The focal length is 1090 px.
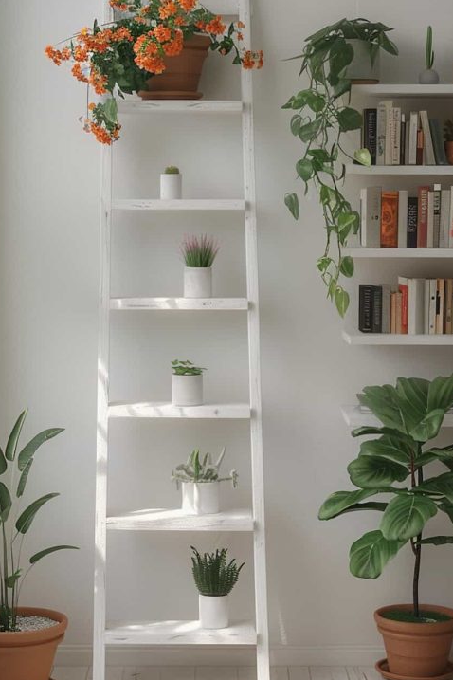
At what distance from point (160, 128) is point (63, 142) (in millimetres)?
336

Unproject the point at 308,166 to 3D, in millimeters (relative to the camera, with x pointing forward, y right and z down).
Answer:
(3524, 264, -559)

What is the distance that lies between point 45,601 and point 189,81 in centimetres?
186

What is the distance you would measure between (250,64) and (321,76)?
23cm

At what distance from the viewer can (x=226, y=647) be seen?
3803 mm

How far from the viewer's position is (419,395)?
11.5ft

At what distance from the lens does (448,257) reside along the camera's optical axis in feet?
11.9

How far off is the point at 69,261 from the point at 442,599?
1768 millimetres

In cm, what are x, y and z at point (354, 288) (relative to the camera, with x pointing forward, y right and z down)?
(380, 45, -18)

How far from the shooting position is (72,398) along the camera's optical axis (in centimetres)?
380

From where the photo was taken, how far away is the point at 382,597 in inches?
151

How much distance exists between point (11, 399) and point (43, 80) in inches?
43.5

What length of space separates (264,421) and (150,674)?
954 millimetres

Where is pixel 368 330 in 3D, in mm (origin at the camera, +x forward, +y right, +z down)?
(3633, 472, -31)

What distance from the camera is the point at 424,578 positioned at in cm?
383

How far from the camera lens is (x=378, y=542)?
11.1 feet

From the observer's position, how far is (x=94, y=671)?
3503mm

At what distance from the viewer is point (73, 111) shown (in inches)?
148
